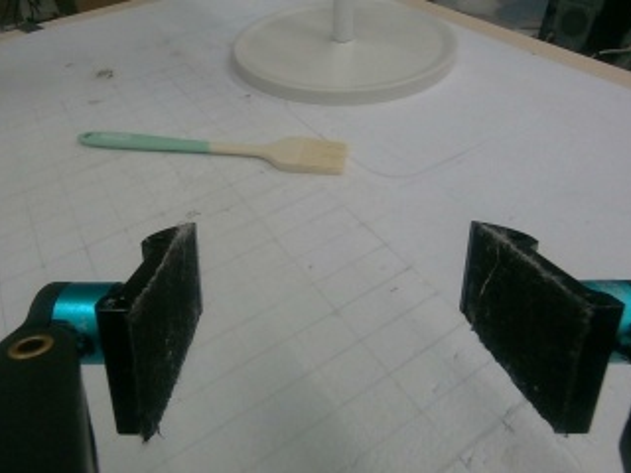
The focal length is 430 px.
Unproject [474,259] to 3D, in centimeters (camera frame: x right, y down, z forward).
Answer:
(3.7, 0.5, 10.3)

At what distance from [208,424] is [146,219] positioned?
13.5 cm

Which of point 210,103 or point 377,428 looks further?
point 210,103

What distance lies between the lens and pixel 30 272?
228 mm

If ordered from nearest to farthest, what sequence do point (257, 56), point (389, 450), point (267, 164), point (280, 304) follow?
point (389, 450) < point (280, 304) < point (267, 164) < point (257, 56)

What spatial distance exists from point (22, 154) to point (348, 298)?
10.69 inches

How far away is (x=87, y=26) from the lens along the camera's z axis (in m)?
0.489

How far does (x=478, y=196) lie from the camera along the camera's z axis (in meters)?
0.265

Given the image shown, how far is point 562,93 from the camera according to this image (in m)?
0.346

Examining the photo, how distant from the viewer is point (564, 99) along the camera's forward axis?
1.113 feet

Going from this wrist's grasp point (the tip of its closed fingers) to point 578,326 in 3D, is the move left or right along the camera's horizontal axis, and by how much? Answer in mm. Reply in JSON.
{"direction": "right", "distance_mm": 40}

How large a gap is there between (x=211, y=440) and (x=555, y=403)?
134 mm

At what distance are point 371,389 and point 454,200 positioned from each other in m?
0.132

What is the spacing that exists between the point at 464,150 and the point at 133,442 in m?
0.259

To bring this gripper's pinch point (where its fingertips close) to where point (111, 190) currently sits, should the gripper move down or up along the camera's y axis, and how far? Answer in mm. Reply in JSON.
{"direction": "up", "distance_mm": 39}

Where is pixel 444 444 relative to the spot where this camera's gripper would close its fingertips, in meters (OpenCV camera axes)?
(0.048, 0.071, 0.054)

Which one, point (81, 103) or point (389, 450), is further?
point (81, 103)

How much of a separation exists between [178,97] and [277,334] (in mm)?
251

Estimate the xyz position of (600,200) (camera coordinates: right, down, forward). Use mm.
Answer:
(166, -21, 260)

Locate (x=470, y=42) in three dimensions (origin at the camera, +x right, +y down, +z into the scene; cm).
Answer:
(14.8, -18.7, 42.1)

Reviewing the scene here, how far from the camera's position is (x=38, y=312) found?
0.072 m

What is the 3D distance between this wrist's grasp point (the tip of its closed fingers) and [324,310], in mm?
100

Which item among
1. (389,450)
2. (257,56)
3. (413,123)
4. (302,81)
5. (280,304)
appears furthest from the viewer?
(257,56)

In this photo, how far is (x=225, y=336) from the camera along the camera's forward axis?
0.200m

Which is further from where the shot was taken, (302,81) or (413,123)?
(302,81)

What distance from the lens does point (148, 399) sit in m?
0.072

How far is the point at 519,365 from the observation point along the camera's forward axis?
8.5 cm
